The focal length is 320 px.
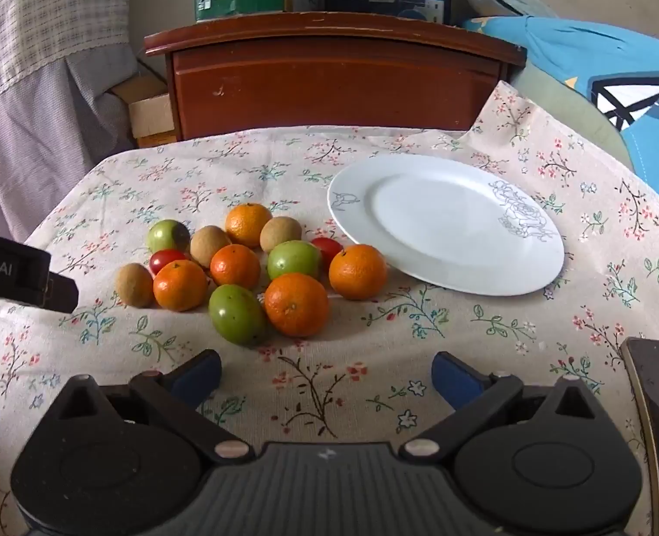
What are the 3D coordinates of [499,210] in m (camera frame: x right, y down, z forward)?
(0.162, -0.056, 0.273)

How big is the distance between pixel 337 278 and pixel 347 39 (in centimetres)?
31.3

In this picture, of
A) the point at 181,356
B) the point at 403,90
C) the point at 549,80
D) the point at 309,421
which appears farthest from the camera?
the point at 403,90

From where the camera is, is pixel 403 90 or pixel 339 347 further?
pixel 403 90

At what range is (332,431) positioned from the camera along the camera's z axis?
0.418ft

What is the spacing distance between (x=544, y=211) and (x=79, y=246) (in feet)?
1.50

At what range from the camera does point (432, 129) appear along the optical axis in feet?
1.30

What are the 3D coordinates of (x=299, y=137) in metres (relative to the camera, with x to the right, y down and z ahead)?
(-0.037, -0.163, 0.379)

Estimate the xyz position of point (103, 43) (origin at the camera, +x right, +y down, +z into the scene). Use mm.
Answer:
(-424, -430, 384)

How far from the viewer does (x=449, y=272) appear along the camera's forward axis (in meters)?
0.20

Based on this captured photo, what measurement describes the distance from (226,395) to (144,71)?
81.8cm

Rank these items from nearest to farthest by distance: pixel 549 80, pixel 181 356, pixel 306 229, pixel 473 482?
1. pixel 473 482
2. pixel 181 356
3. pixel 306 229
4. pixel 549 80

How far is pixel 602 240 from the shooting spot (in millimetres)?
219

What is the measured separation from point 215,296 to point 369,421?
0.10 metres

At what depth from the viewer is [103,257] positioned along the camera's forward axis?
0.713ft

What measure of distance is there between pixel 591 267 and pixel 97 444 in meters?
0.34

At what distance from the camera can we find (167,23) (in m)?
0.57

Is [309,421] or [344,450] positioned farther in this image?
[309,421]

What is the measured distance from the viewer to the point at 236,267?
18.1 centimetres

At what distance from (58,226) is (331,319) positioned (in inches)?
12.06

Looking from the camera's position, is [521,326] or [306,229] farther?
[306,229]

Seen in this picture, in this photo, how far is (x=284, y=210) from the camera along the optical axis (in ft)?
0.86

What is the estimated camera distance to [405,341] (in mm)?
167
